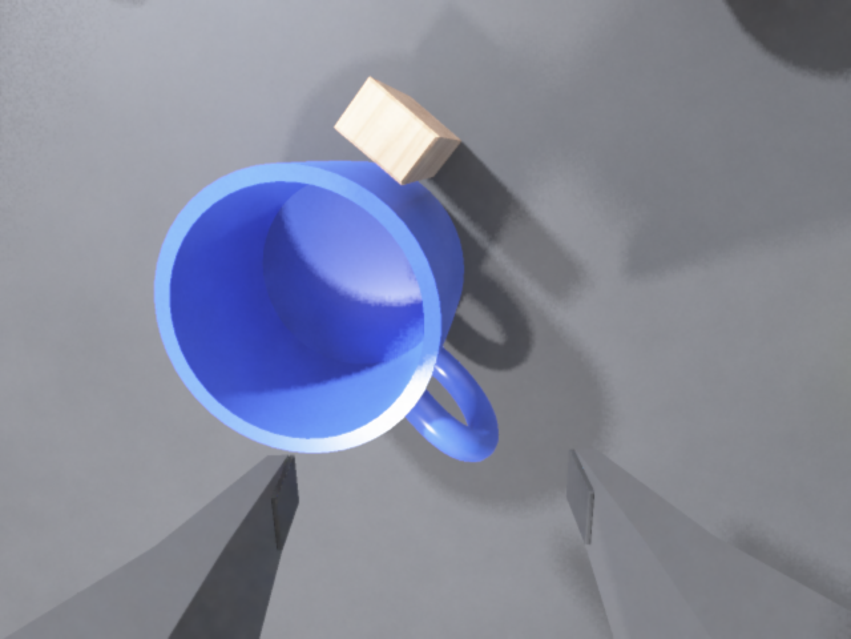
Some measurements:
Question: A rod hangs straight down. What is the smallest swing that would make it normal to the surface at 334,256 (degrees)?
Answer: 0°

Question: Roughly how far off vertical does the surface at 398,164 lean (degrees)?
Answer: 90°

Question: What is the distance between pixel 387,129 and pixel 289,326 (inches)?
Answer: 3.9 inches

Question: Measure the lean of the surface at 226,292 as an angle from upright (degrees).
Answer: 0°

